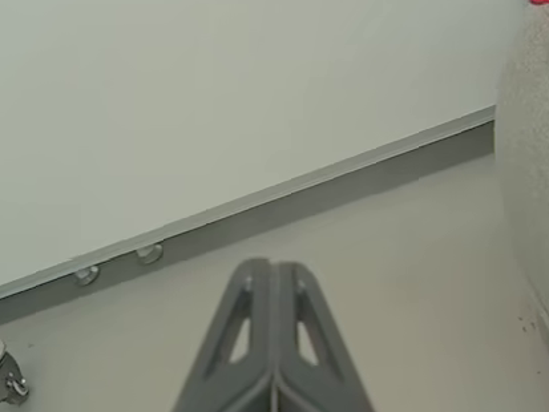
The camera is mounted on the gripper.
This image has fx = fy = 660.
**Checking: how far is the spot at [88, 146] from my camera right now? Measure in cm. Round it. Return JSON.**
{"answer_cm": 79}

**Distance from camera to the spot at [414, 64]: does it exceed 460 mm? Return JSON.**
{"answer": true}

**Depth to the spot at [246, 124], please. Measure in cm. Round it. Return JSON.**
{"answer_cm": 78}

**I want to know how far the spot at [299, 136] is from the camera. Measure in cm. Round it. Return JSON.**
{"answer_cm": 79}

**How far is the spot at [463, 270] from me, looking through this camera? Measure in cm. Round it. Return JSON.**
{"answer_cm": 72}

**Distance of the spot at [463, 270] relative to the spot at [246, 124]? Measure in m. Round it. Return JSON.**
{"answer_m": 0.30}

